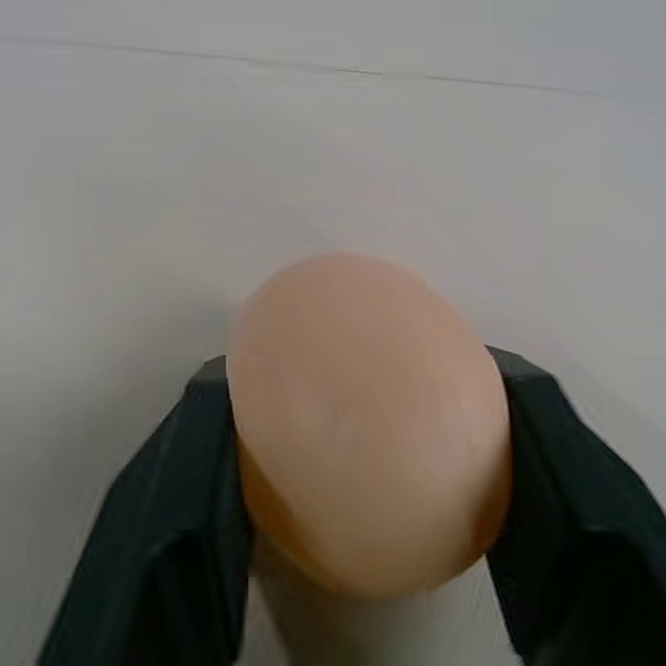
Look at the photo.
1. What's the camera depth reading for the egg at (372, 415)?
Around 2.5 in
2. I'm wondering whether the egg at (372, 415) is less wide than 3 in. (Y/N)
Y
